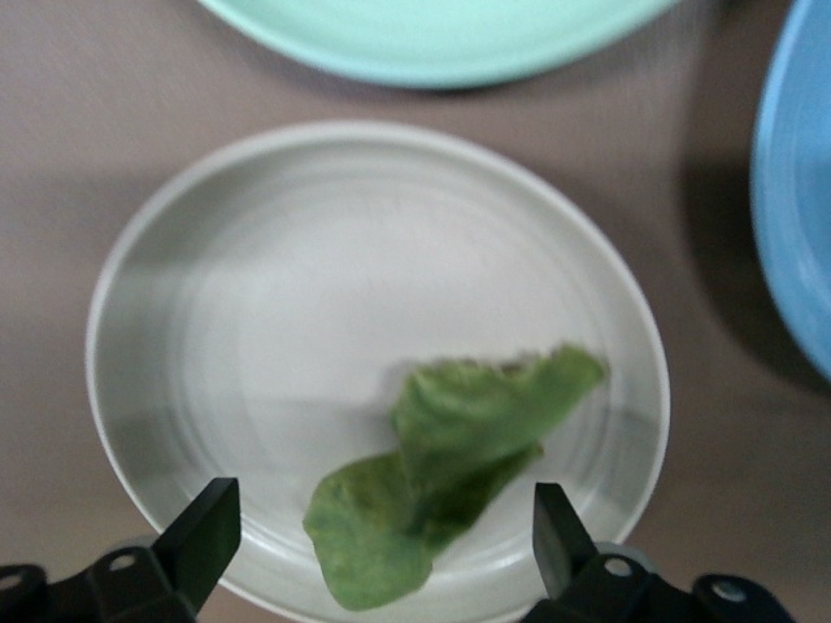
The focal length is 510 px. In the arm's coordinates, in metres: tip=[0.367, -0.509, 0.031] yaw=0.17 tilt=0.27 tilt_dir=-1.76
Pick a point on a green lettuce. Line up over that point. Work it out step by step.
Green lettuce: pixel (448, 469)
Going straight down, the gripper lands at: (393, 480)
Error right in the picture ≈ 0.020 m
Error up in the picture ≈ 0.008 m
Picture right, in the arm's axes = (cos(yaw), sin(yaw)) = (cos(0.17), sin(0.17)) = (0.986, 0.169)
Picture up, in the arm's axes = (-sin(yaw), cos(yaw)) = (-0.169, 0.986)
Move = error right · picture right + error up · picture up = 0.020 · (0.986, 0.169) + 0.008 · (-0.169, 0.986) = (0.018, 0.011) m
Goal = tip + move = (0.367, -0.509) + (0.018, 0.011) = (0.385, -0.498) m
Distance to move = √(0.018² + 0.011²) = 0.021 m
Lined up before the move (within 0.02 m)? 0.021 ≥ 0.02, so no
